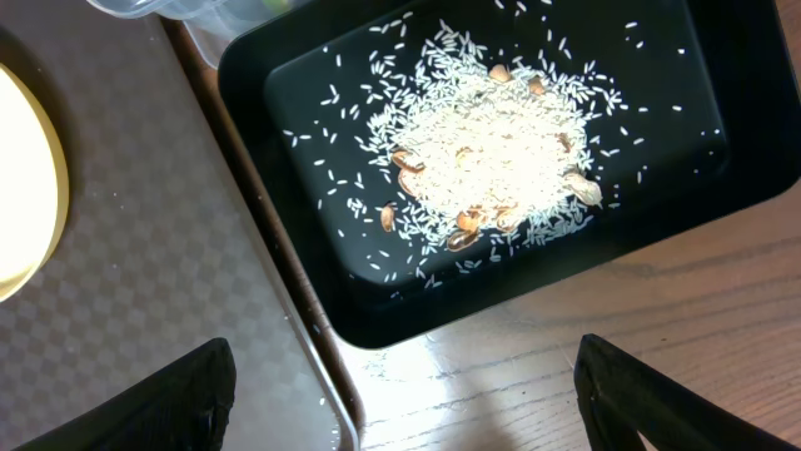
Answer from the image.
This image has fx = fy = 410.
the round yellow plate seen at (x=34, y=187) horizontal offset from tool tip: Left 24.2 centimeters.
